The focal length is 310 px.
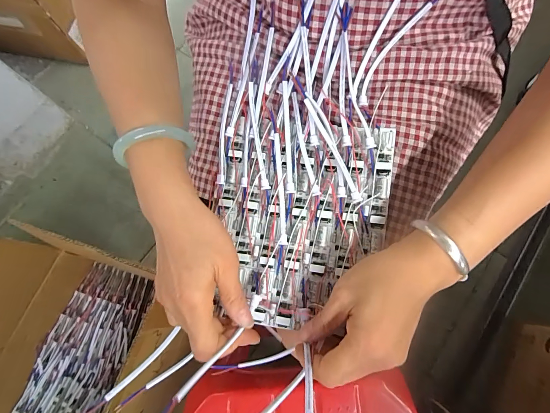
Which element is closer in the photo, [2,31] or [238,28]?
[238,28]

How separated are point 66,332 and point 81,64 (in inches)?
35.71

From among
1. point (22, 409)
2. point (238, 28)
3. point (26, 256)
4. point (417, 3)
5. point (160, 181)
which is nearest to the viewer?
point (160, 181)

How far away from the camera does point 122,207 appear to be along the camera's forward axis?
0.966 metres

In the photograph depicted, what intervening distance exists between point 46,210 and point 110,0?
906mm

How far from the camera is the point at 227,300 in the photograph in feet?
0.867

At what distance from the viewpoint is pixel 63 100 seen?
1.073m

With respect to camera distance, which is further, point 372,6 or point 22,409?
point 22,409

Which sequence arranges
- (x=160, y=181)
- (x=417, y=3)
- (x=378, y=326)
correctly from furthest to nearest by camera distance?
(x=417, y=3) → (x=160, y=181) → (x=378, y=326)

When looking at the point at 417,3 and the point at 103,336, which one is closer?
the point at 417,3

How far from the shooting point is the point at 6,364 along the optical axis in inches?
23.63

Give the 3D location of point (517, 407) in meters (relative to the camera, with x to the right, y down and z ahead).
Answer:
(0.553, 0.456, 0.647)

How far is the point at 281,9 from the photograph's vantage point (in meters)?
0.317

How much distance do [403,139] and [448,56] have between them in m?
0.091

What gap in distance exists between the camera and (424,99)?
309 millimetres

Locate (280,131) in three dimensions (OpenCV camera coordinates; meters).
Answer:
(0.007, -0.078, 0.325)

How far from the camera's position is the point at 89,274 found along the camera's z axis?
71.1 cm

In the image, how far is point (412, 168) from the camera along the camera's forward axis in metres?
0.307

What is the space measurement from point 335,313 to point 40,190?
1.081 m

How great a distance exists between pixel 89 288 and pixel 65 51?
80.9cm

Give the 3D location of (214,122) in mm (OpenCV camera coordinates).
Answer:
(-66, -93, 352)

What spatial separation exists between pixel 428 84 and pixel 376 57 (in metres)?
0.061

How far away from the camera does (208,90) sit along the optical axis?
0.357 metres
